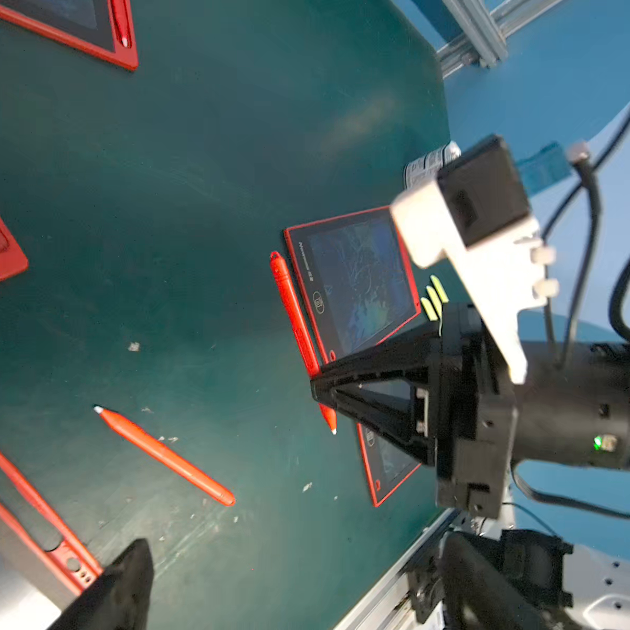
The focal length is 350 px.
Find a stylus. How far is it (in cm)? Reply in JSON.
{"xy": [117, 421], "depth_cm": 21.1}
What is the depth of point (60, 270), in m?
0.198
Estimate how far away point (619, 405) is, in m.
0.148
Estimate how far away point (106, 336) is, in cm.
21.2
